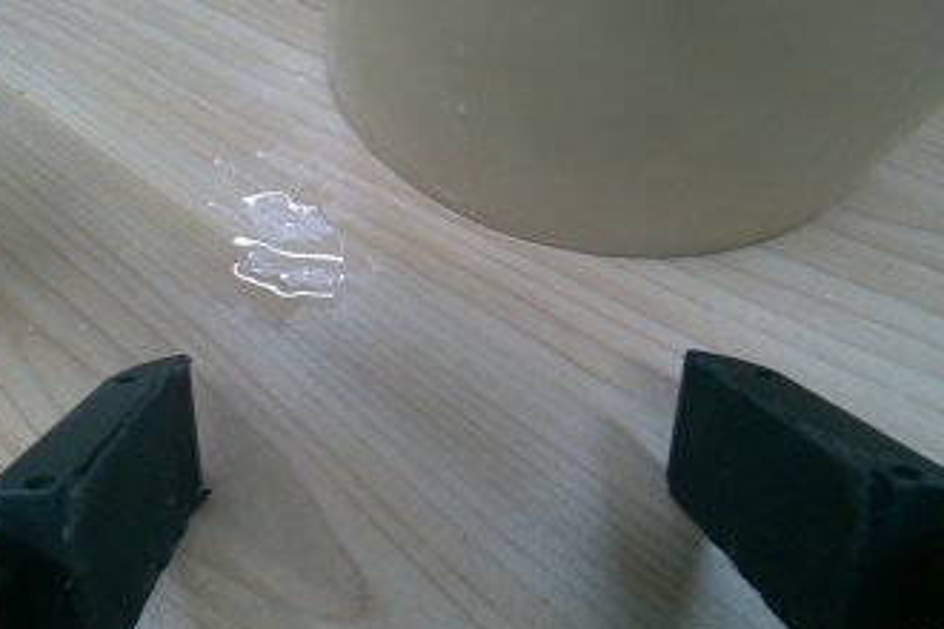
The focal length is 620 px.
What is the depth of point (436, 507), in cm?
10.0
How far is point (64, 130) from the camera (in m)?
0.142
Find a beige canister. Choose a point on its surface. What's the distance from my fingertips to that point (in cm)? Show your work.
Where the fingertips would meet: at (431, 379), depth ≈ 11.2 cm
Beige canister: at (630, 127), depth ≈ 9.6 cm
Forward = object depth - fingertip depth = 9.6 - 11.2 = -1.6 cm
Right of the fingertips ≈ 3.0 cm
Down from the fingertips ≈ -4.0 cm
Total distance = √(forward² + right² + down²) = √((-1.6)² + 3.0² + (-4.0)²) = 5.2 cm
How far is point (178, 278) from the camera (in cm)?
12.2
